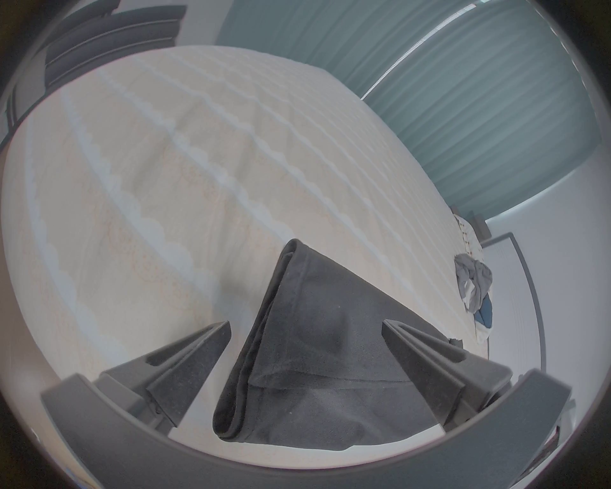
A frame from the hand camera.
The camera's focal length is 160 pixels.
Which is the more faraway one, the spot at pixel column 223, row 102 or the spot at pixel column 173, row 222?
spot at pixel column 223, row 102

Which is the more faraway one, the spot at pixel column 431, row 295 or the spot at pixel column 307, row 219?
spot at pixel column 431, row 295

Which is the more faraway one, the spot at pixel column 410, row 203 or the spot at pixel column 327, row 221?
spot at pixel column 410, row 203

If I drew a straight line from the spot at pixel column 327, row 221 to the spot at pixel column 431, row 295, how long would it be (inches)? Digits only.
11.3

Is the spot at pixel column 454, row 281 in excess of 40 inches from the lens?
no

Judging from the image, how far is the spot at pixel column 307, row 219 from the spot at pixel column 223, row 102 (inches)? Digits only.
8.2

